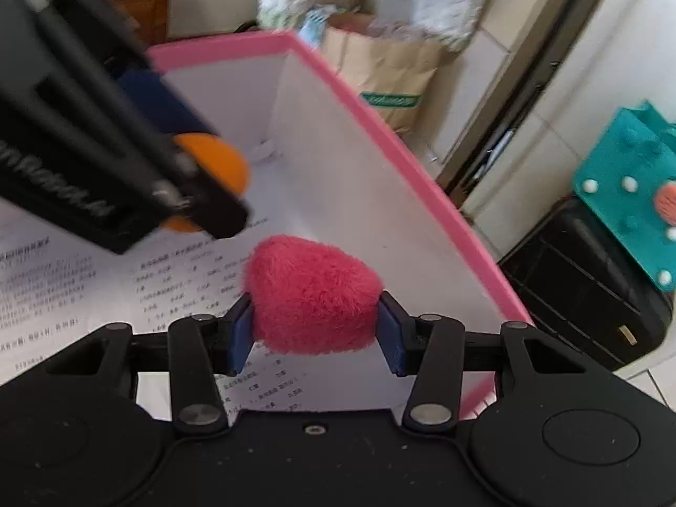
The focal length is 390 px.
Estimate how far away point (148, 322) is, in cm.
20.4
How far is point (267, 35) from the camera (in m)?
0.205
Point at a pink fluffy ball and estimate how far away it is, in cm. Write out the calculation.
Position in the image: (314, 296)
Endpoints: (300, 354), (320, 243)
Apparent size = √((320 − 300)² + (354 − 243)²) = 113 px
Physical size ≈ 4.2 cm
Distance from the camera = focal length × physical size / apparent size = 390 × 4.2 / 113 = 14.5 cm
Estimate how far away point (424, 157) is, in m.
1.304
